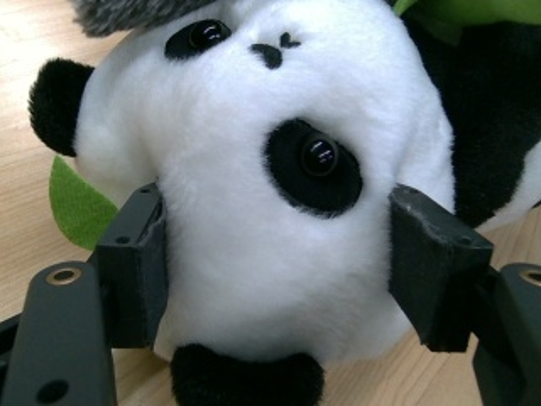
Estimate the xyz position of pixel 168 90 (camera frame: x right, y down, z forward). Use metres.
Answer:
(-0.028, -0.031, 0.099)

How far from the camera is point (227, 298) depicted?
92mm

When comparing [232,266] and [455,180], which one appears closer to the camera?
[232,266]

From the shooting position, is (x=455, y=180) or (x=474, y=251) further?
(x=455, y=180)

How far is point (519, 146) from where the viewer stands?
11.5cm

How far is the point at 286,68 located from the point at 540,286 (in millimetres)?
68

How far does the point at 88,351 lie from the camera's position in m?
0.047

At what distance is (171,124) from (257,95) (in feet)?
0.082

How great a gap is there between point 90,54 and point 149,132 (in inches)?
6.52

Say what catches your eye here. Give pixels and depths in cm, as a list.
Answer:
- green felt leaf (78, 203): 12.9 cm

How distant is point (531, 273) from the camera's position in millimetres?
70

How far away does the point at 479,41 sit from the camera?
0.374 feet

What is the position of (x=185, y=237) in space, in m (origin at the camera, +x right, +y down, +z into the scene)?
(-0.022, 0.009, 0.092)

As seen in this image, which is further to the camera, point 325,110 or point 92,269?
point 325,110

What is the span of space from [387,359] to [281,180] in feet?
0.364

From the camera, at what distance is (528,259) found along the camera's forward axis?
22.2 centimetres

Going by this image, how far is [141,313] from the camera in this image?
0.068 metres

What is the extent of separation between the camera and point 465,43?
4.59 inches
